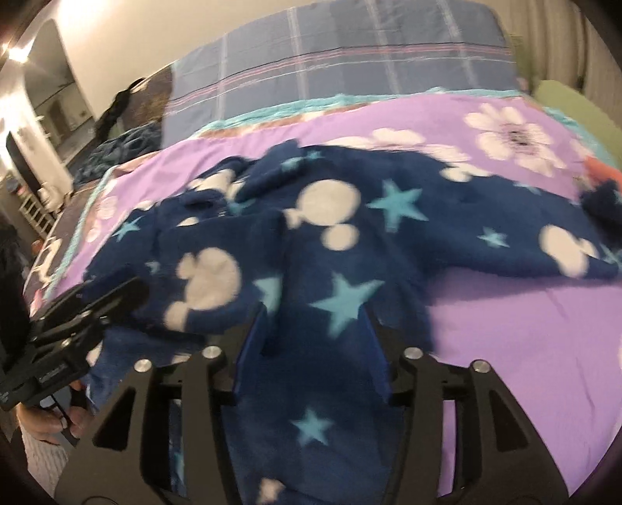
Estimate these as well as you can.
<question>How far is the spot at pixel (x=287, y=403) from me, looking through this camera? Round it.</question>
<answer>About 0.14m</answer>
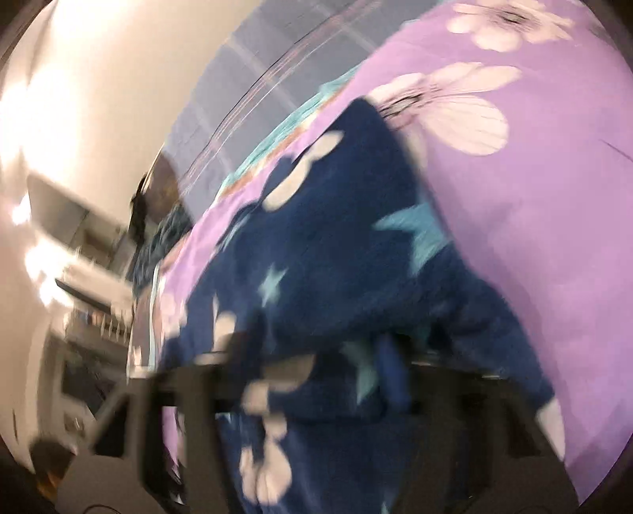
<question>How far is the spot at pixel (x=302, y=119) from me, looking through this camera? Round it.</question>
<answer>About 0.61m</answer>
